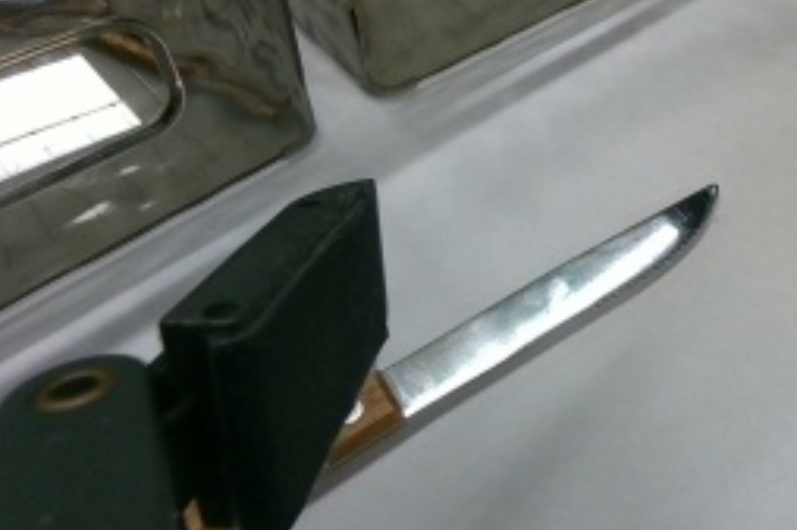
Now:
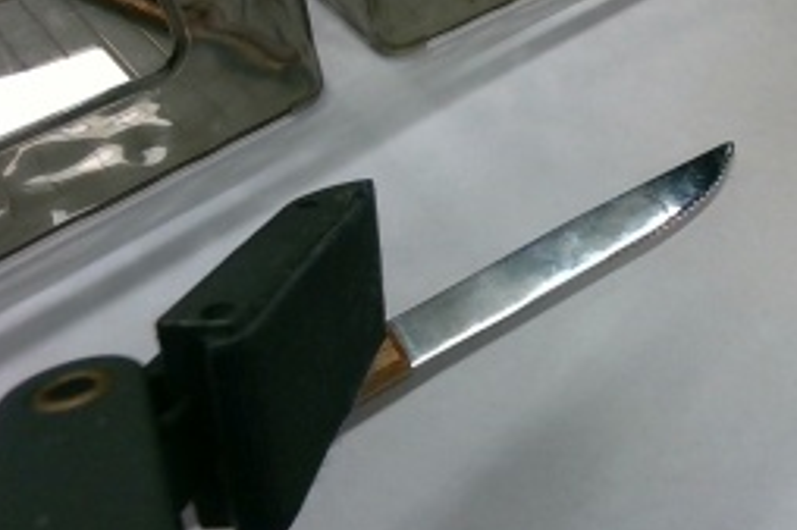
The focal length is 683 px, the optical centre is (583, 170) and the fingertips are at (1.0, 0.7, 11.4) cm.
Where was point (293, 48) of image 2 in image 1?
[285, 92]
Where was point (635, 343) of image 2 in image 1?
[622, 389]
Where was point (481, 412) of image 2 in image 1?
[472, 462]
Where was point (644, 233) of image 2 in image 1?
[631, 277]
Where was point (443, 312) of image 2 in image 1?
[435, 361]
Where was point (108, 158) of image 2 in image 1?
[104, 208]
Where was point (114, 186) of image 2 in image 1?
[109, 235]
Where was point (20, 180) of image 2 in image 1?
[17, 233]
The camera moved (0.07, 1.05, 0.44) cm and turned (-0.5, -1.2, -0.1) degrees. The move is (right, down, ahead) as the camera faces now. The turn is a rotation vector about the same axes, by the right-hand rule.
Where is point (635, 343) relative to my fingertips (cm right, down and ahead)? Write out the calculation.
Same point in image 1: (622, 389)
Lens distortion: small
Corrected for the turn = (622, 389) rotated by (0.5, 1.2, 0.1) degrees = (636, 383)
Parallax in y = 383 - 343 = 40 px
Pixels from centre = 383 - 170 = 213 px
Depth = (focal length × move down - pixels from centre × move ahead) / parallax = (683 × 1.05 - 213 × 0.44) / 40 = (717.15 - 93.72) / 40 = 623.43 / 40 = 15.6 cm
Right of the camera = (x - centre x) × depth / focal length = (635 - 583) × 15.6 / 683 = 1.2 cm
Down from the camera = (y - centre y) × depth / focal length = (343 - 170) × 15.6 / 683 = 4.0 cm
Offset = (right, down, depth) - fingertips = (1.2, 4.0, 15.6) - (1.0, 0.7, 11.4) = (0.2, 3.3, 4.2) cm
Is that point where the fingertips would close? no
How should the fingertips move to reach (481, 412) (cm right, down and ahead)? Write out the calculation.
Same point in image 1: (472, 462)
Lens distortion: small
Corrected for the turn = (472, 462) rotated by (0.5, 1.2, 0.1) degrees = (487, 454)
Parallax in y = 454 - 412 = 42 px
Pixels from centre = 454 - 170 = 284 px
Depth = (focal length × move down - pixels from centre × move ahead) / parallax = (683 × 1.05 - 284 × 0.44) / 42 = (717.15 - 124.96) / 42 = 592.19 / 42 = 14.1 cm
Right of the camera = (x - centre x) × depth / focal length = (481 - 583) × 14.1 / 683 = -2.1 cm
Down from the camera = (y - centre y) × depth / focal length = (412 - 170) × 14.1 / 683 = 5.0 cm
Offset = (right, down, depth) - fingertips = (-2.1, 5.0, 14.1) - (1.0, 0.7, 11.4) = (-3.1, 4.3, 2.7) cm
Is that point where the fingertips would close? no
